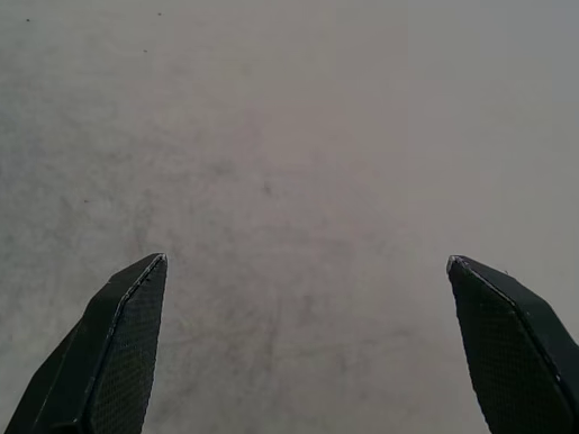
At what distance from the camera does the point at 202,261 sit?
16.2cm

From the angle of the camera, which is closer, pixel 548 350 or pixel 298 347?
pixel 548 350

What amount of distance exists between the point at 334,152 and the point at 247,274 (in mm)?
83

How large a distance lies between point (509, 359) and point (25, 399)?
0.080 meters

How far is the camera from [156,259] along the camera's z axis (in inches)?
3.95

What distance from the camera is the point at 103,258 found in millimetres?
154

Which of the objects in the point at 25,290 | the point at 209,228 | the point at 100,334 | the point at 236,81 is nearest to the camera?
the point at 100,334

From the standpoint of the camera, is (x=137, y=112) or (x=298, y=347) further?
(x=137, y=112)

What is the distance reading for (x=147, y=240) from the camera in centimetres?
16.3

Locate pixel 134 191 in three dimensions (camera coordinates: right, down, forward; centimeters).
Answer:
(-6.3, -1.0, 17.5)

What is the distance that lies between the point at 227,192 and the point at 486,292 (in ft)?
0.387

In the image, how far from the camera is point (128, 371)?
0.077m

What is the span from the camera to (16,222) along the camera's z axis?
15.5cm

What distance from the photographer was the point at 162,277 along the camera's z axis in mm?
102

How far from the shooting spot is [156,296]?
9.7cm

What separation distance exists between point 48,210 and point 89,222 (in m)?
0.016

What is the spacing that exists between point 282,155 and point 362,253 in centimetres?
6.0

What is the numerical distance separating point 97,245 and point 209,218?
4.3 cm

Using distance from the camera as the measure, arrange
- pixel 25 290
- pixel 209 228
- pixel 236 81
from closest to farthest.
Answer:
pixel 25 290, pixel 209 228, pixel 236 81

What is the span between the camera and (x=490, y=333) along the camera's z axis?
88 mm

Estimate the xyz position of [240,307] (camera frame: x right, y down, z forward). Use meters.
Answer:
(-0.017, 0.031, 0.155)

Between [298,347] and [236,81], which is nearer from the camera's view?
[298,347]

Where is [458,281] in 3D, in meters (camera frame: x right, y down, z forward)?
(0.038, 0.015, 0.103)
